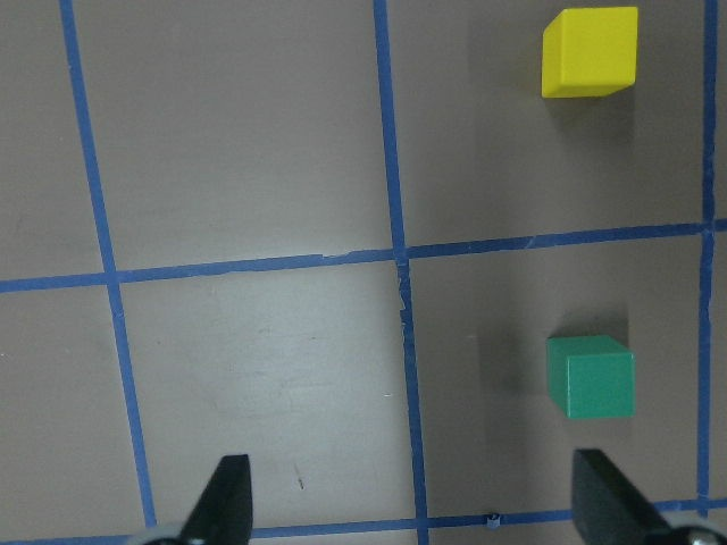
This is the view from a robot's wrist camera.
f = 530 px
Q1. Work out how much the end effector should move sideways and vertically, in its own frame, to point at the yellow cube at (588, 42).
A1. 134 mm right; 189 mm up

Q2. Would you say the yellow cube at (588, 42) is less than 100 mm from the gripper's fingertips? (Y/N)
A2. N

